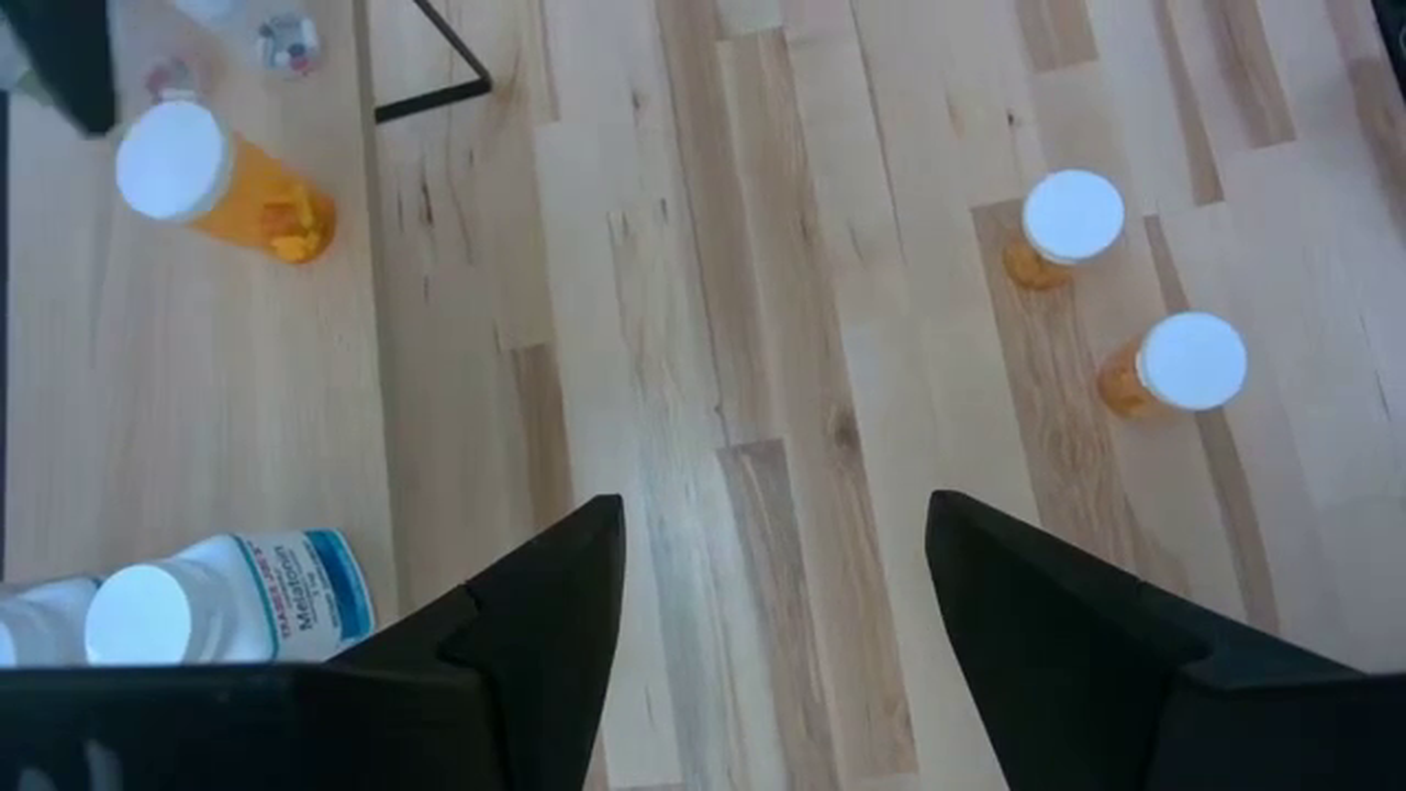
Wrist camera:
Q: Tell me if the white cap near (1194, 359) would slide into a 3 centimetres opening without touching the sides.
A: no
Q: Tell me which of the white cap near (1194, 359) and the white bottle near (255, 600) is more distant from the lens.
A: the white cap
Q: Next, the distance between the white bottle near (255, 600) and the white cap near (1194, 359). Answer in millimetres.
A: 391 millimetres
